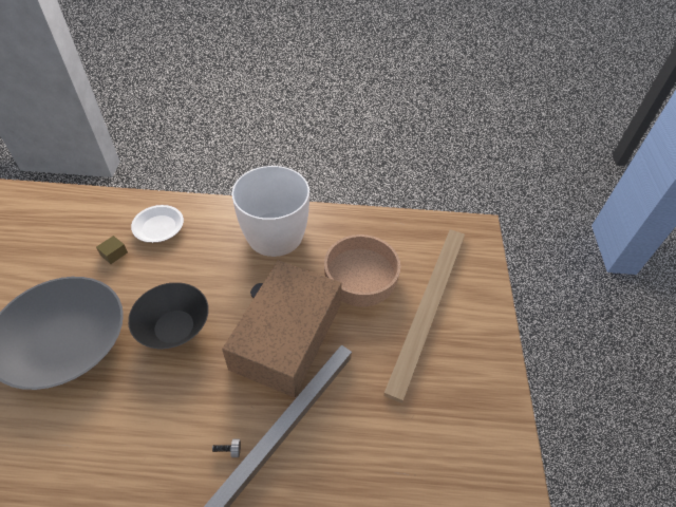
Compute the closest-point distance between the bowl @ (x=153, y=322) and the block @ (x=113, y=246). 4.2 inches.
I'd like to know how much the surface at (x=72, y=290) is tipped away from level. 41°.
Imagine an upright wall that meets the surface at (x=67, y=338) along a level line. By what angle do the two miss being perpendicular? 0°.
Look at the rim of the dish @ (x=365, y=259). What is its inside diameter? 3.9 inches.
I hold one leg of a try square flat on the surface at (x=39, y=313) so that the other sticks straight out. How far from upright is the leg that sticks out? 28°.
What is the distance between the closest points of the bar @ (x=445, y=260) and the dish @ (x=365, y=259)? 1.6 inches.
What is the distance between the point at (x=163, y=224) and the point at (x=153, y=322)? 7.1 inches.
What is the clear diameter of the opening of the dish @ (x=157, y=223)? 2.7 inches.
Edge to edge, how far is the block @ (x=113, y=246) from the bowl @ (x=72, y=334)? 1.9 inches.
